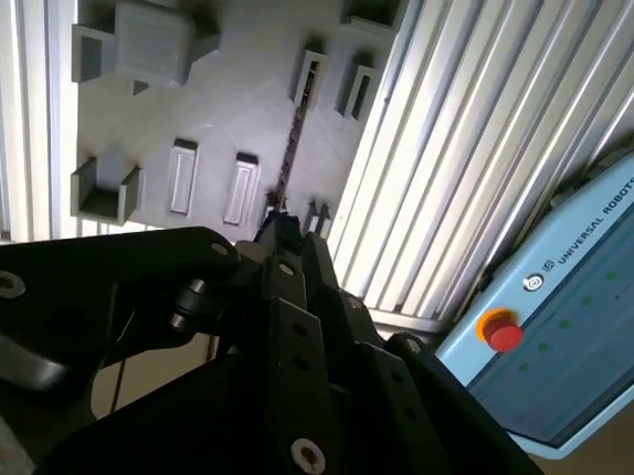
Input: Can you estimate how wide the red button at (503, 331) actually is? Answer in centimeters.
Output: 2.8 centimeters
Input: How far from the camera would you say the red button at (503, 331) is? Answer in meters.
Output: 0.364 meters
